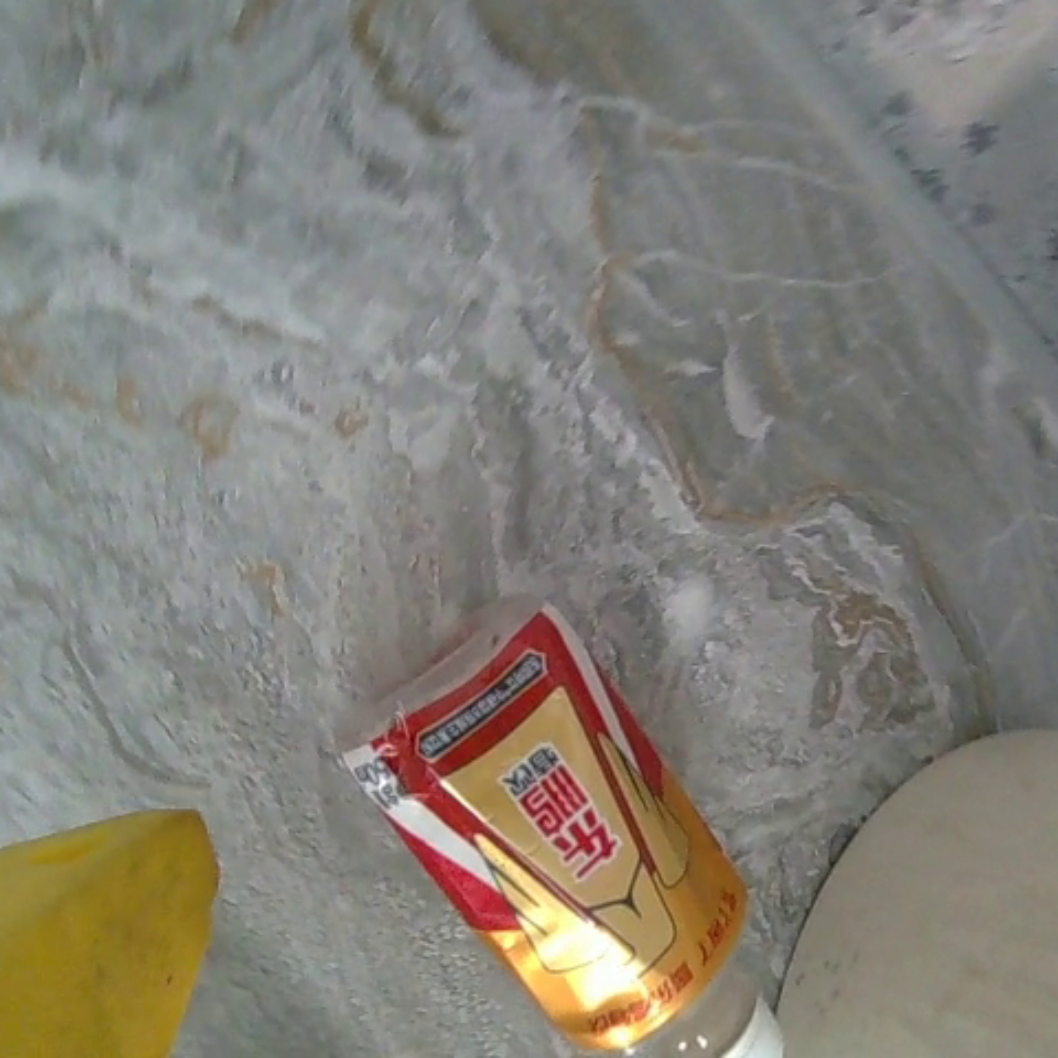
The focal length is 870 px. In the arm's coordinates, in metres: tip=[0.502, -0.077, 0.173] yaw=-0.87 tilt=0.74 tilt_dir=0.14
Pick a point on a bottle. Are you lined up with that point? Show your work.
Bottle: pixel (510, 765)
Going straight down, the gripper lands at: (446, 772)
Error right in the picture ≈ 0.013 m
Error up in the picture ≈ 0.001 m
Picture right, in the arm's axes = (cos(yaw), sin(yaw)) = (cos(-0.87), sin(-0.87)) = (0.645, -0.764)
Picture up, in the arm's axes = (-sin(yaw), cos(yaw)) = (0.764, 0.645)
Move = error right × picture right + error up × picture up = 0.013 × (0.645, -0.764) + 0.001 × (0.764, 0.645) = (0.009, -0.009) m
New position = tip + move = (0.502, -0.077) + (0.009, -0.009) = (0.511, -0.086) m
Distance to move = √(0.009² + (-0.009)²) = 0.013 m
Lined up (within 0.02 m)? 0.013 < 0.02, so yes
